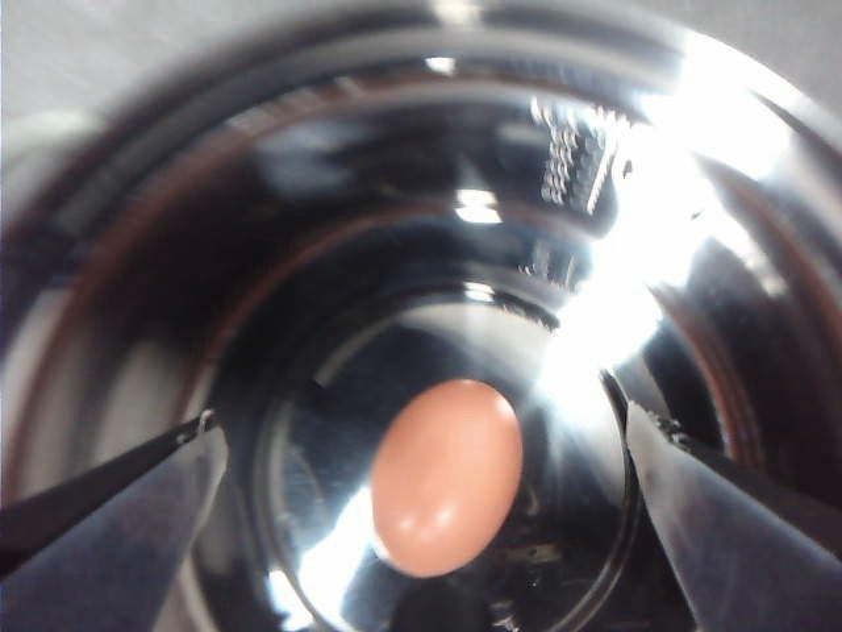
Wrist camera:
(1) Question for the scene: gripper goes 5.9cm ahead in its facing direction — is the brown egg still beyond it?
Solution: No.
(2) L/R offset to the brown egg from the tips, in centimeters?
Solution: Just about 0.4cm to the right.
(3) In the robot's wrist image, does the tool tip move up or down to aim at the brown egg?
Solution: Down in the wrist-cam view.
